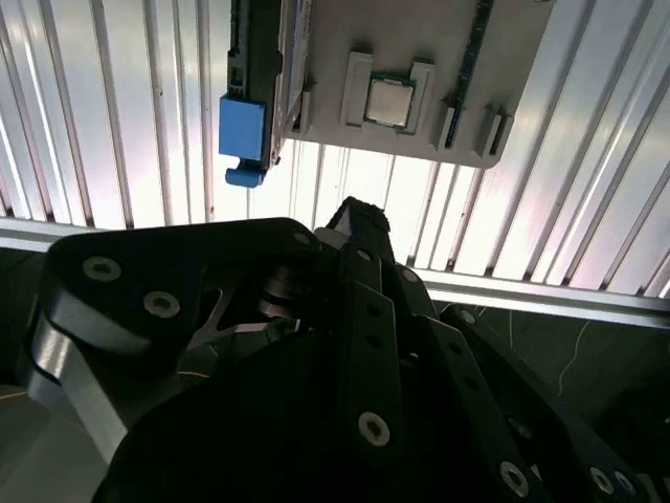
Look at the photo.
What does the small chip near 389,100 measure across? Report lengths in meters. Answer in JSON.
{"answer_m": 0.032}
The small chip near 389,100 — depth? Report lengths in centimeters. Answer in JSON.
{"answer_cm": 31.8}
